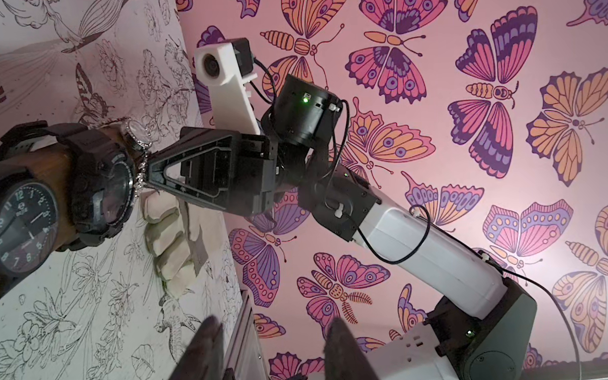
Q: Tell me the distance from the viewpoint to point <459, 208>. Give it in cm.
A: Depth: 74.7 centimetres.
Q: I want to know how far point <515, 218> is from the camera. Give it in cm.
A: Close to 74.6 centimetres.
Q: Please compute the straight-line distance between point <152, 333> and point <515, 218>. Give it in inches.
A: Straight line: 27.8 inches.
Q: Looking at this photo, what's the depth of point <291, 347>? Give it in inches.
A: Point <291, 347> sits about 33.2 inches away.
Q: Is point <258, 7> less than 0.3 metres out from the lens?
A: no
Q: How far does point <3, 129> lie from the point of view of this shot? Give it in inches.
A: I'd say 9.1 inches.
